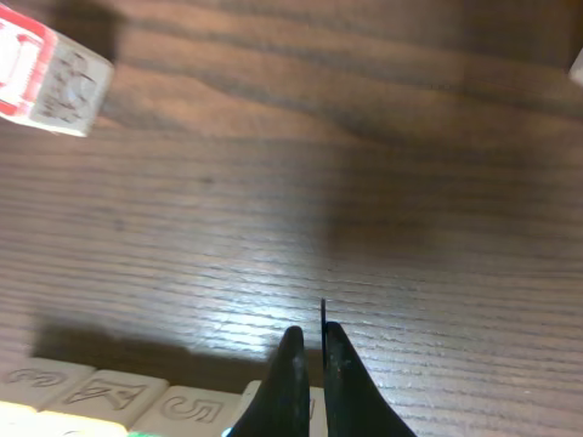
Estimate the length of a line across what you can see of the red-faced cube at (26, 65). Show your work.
Physical size ≈ 3.0 cm
Edge pixels: (2, 116), (45, 26)
Size in pixels = √((45 - 2)² + (116 - 26)²) = 100 px
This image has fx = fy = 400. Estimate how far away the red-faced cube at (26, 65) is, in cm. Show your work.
Depth = focal length × physical size / size in pixels = 400 × 3.0 / 100 = 12.0 cm
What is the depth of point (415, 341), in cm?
13.5
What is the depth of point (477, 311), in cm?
13.2
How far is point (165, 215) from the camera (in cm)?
14.5
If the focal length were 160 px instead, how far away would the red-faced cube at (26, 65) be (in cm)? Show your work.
Depth = focal length × physical size / size in pixels = 160 × 3.0 / 100 = 4.8 cm
